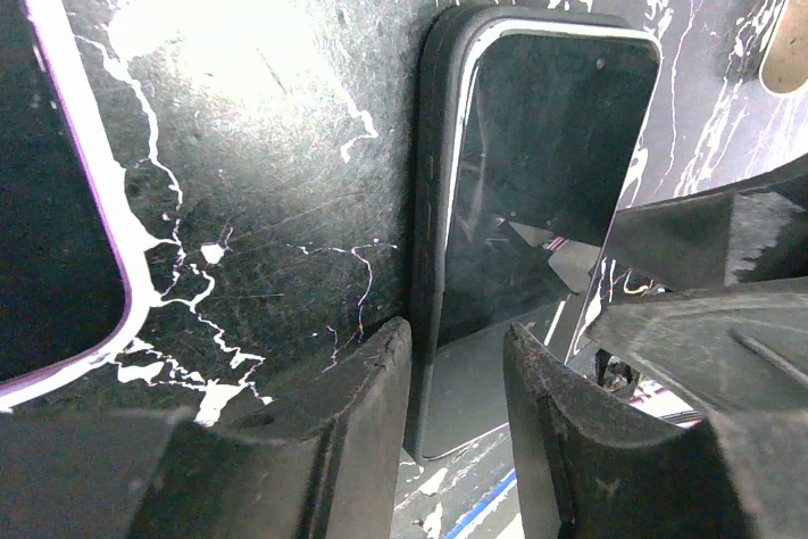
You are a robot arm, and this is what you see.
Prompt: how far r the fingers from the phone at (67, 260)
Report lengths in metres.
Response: 0.098

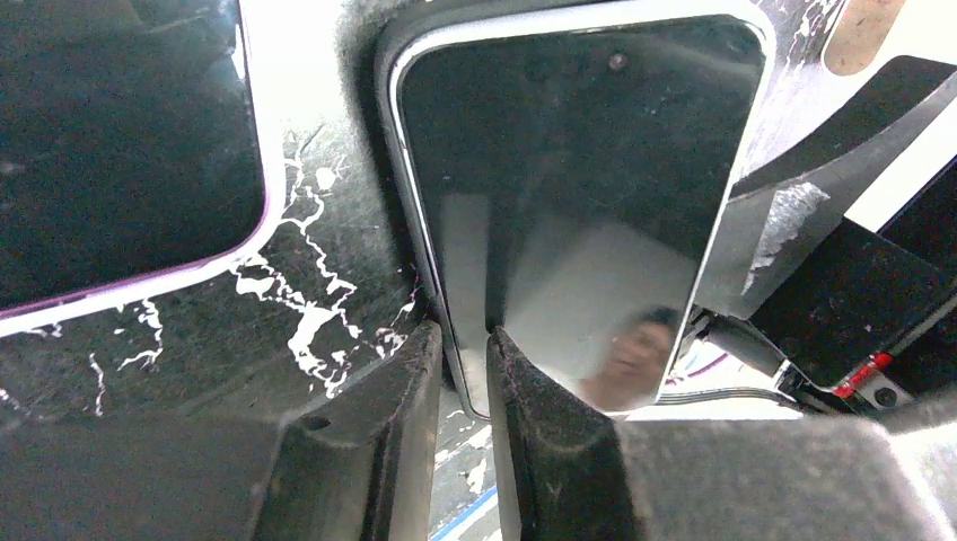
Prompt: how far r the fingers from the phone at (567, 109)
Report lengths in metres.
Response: 0.076

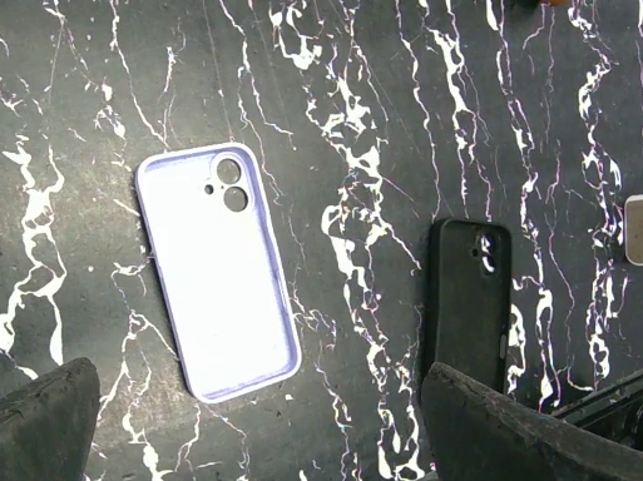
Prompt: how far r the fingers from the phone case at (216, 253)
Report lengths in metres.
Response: 0.195

